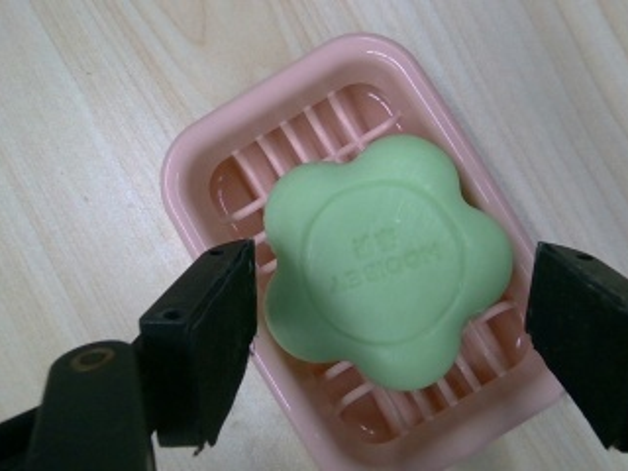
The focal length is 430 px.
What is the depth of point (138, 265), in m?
0.156
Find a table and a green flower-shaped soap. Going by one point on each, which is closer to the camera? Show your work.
Table: at (53, 118), depth ≈ 15.9 cm
Green flower-shaped soap: at (387, 258), depth ≈ 10.1 cm
Compare the depths: 10.1 < 15.9
Closer to the camera: green flower-shaped soap
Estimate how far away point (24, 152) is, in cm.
15.9
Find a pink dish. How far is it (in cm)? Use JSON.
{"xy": [193, 156], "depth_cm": 12.3}
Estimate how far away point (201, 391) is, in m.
0.067
